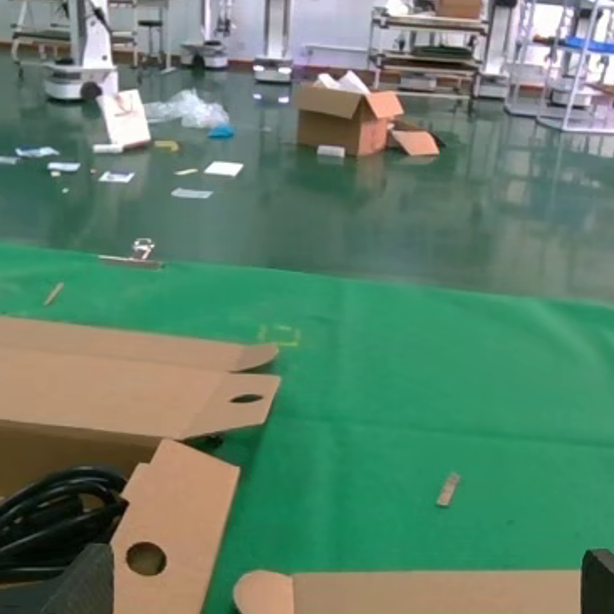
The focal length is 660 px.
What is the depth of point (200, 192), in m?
3.37
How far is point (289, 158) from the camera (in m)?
3.96
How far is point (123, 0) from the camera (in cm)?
526.3
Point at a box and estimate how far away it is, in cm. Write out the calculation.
Pixel: (348, 119)
Opposite edges: (299, 117), (387, 125)
Span in pixels = √((387 - 299)² + (125 - 117)²) = 88 px
Real span ≈ 55.9 cm
Distance from the camera = focal length · real span / span in pixels = 660 · 55.9 / 88 = 419.2 cm
